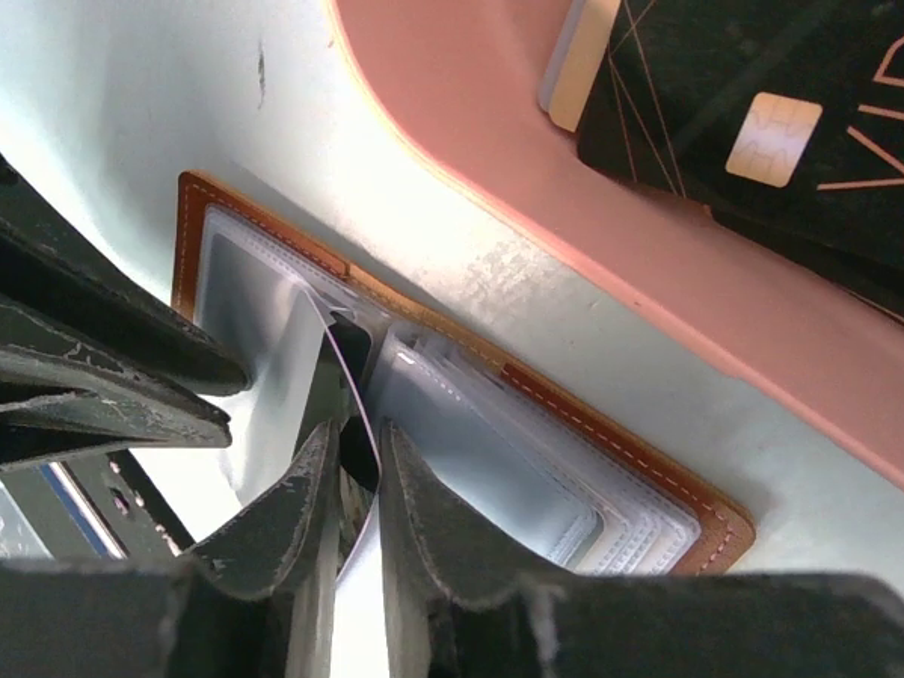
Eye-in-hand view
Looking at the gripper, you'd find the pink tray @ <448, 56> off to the right in this shot.
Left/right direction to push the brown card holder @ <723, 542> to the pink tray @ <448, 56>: left.
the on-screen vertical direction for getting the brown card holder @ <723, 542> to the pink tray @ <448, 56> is up
